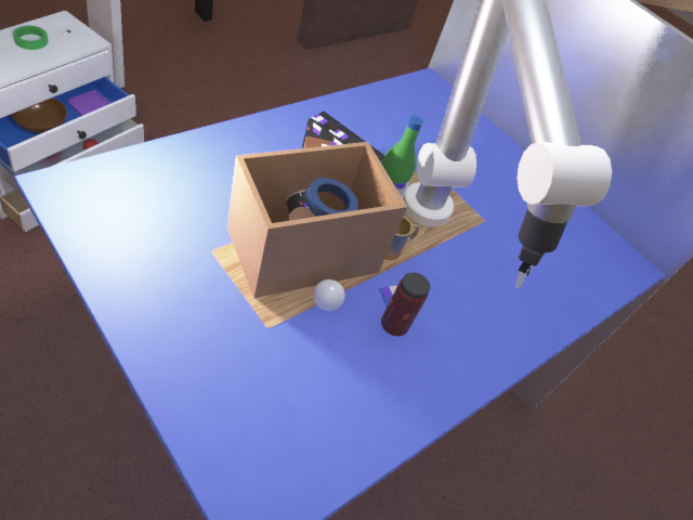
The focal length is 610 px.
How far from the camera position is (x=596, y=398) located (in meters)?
2.337

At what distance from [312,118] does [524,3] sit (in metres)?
0.547

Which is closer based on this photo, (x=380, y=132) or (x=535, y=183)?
(x=535, y=183)

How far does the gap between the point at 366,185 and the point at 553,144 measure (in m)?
0.476

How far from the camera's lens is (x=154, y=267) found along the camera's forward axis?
127.5 centimetres

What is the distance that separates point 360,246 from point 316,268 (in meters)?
0.102

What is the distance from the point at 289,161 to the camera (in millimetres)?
1281

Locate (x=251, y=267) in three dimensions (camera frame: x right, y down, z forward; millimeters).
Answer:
(-196, 14, 1257)

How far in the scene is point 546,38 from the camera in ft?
3.515

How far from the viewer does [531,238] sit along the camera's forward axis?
41.80 inches

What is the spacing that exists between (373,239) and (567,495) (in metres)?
1.320

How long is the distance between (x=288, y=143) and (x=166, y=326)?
25.41 inches

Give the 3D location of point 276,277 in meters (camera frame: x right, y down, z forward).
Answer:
(-0.144, 0.037, 1.256)

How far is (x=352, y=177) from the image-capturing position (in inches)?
55.23

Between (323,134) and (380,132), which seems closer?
(323,134)

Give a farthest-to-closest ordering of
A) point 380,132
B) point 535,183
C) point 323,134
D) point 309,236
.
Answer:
point 380,132 → point 323,134 → point 309,236 → point 535,183

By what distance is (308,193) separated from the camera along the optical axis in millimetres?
1246

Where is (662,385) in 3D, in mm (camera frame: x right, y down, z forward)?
(1257, 498, 2454)

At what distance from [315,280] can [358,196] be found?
0.227 meters

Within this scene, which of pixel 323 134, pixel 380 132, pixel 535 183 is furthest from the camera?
pixel 380 132

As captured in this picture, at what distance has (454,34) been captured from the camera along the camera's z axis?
6.253 ft

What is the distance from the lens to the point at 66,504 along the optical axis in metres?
1.680
